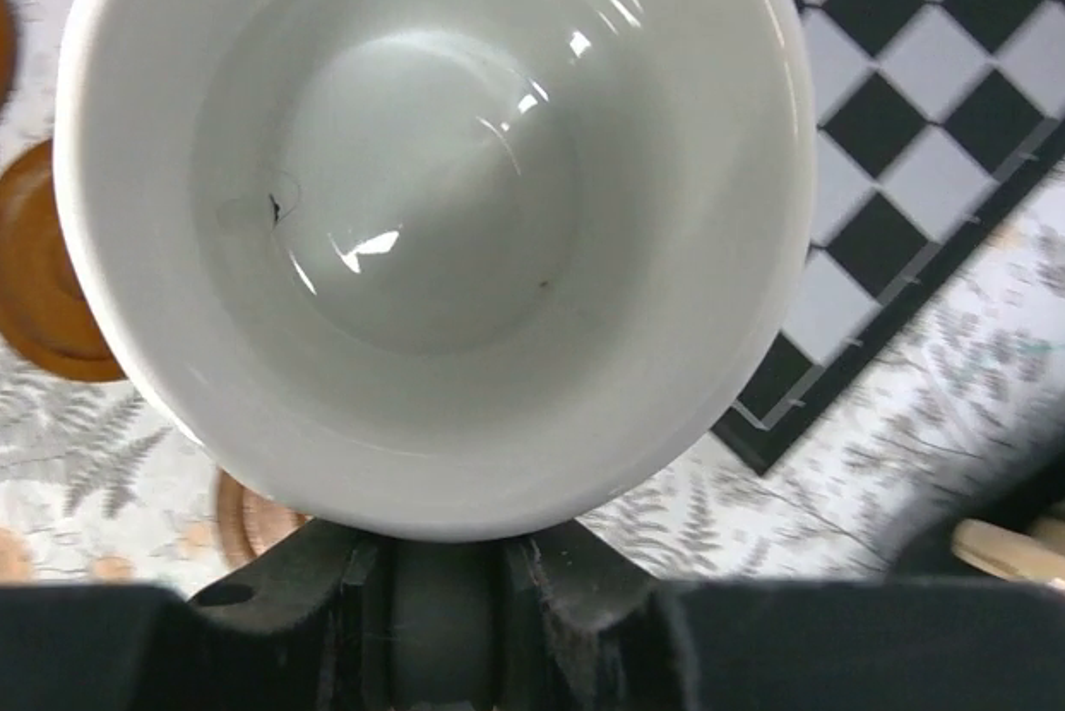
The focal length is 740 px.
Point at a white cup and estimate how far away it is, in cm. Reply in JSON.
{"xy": [434, 160], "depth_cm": 12.4}
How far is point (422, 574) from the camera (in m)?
0.101
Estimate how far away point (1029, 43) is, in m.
0.307
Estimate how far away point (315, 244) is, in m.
0.123
